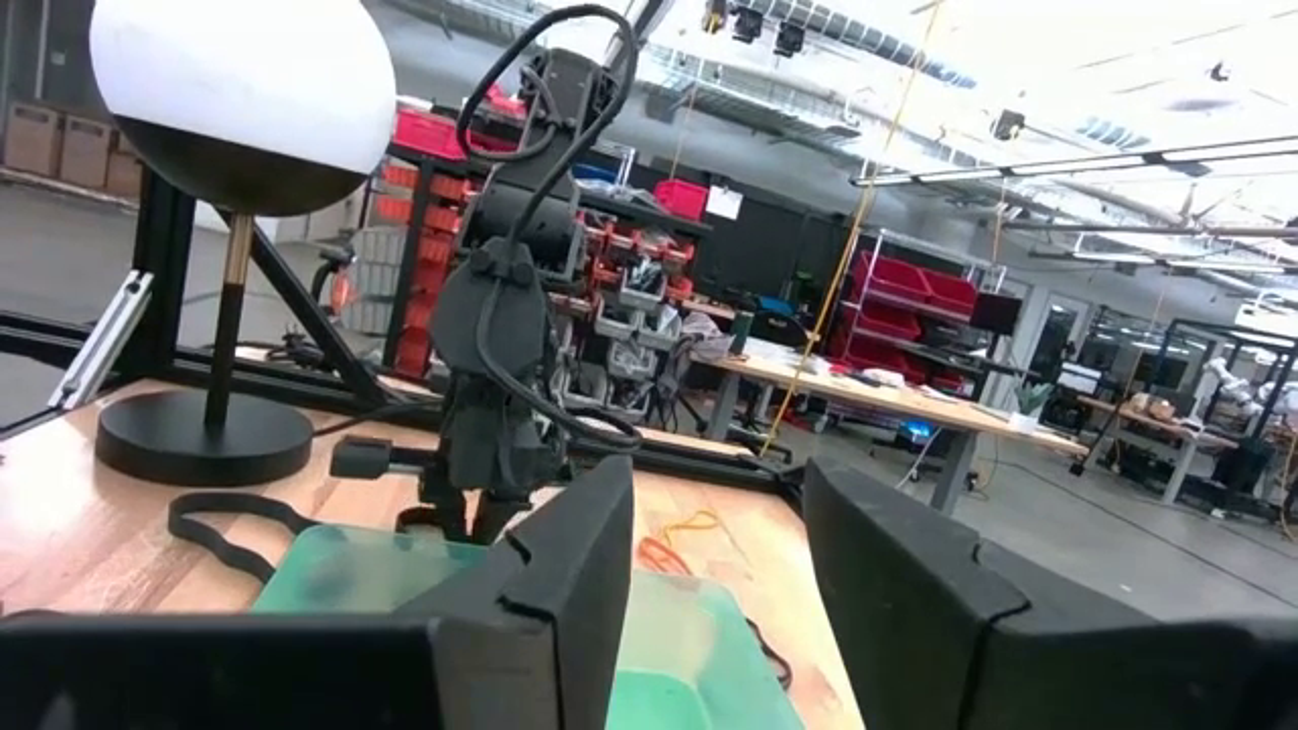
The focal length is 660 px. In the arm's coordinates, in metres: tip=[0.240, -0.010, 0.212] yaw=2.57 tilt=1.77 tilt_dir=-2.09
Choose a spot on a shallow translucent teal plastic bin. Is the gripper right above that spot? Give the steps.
Shallow translucent teal plastic bin: pixel (696, 682)
Where the gripper would land: below the picture
Offset right in the picture ≈ 0.073 m
Offset up in the picture ≈ 0.281 m
Picture right, in the arm's axes = (cos(yaw), sin(yaw)) = (cos(2.57), sin(2.57)) = (-0.841, 0.541)
Picture up, in the arm's axes = (-sin(yaw), cos(yaw)) = (-0.541, -0.841)
Move = offset right × picture right + offset up × picture up = 0.073 × (-0.841, 0.541) + 0.281 × (-0.541, -0.841) = (-0.213, -0.197) m
Target = tip + move = (0.240, -0.010) + (-0.213, -0.197) = (0.027, -0.207) m
Length of the move = √((-0.213)² + (-0.197)²) = 0.290 m
Lined up (within 0.02 m)? 0.290 ≥ 0.02, so no
